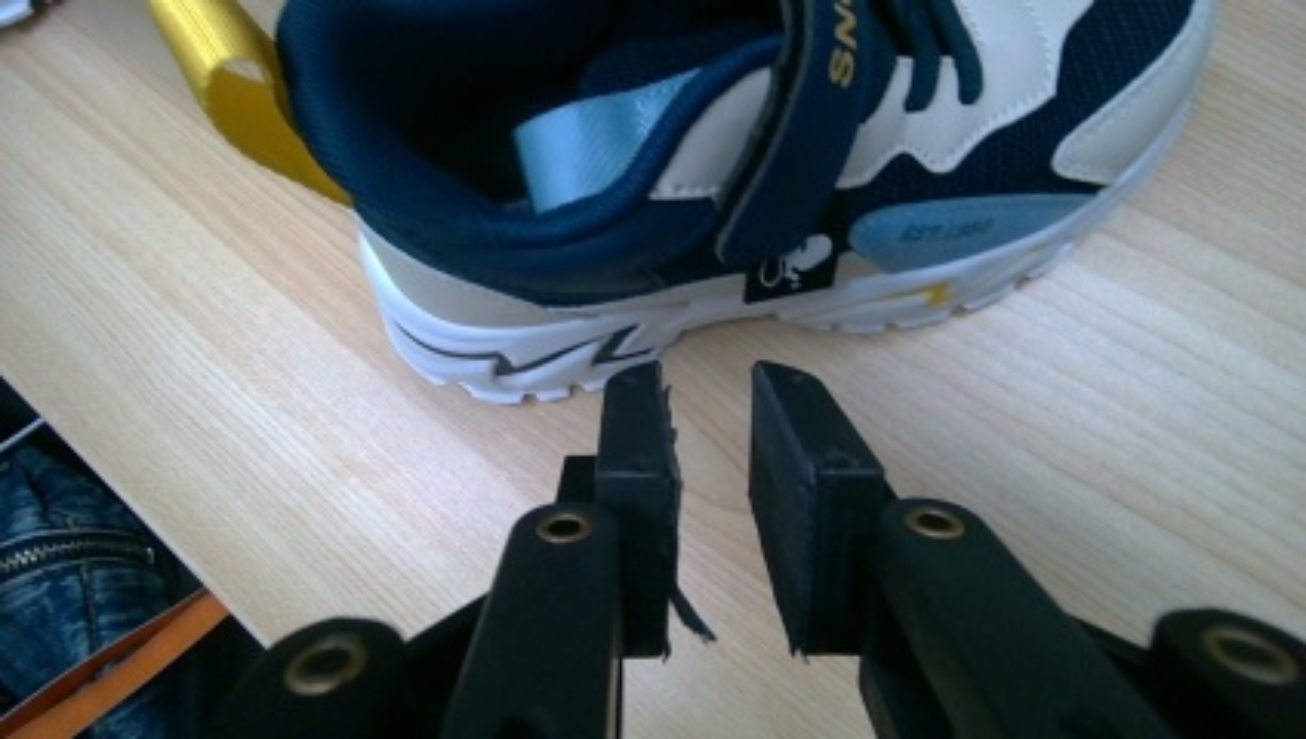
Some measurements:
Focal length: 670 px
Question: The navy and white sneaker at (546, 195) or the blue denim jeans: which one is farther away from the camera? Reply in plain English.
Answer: Farther: the blue denim jeans

